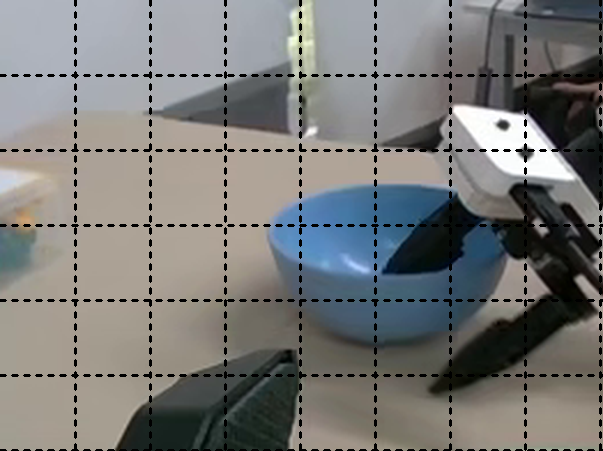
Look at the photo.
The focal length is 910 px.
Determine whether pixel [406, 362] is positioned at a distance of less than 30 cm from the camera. no
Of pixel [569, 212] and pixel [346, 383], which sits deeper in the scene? pixel [346, 383]
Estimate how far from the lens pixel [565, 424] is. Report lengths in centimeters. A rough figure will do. approximately 40 cm
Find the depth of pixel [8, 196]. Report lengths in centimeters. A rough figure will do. approximately 57 cm
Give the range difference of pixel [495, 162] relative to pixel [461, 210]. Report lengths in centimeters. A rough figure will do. approximately -10 cm
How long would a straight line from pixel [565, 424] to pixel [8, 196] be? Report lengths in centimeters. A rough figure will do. approximately 35 cm
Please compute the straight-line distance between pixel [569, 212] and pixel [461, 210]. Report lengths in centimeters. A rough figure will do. approximately 9 cm
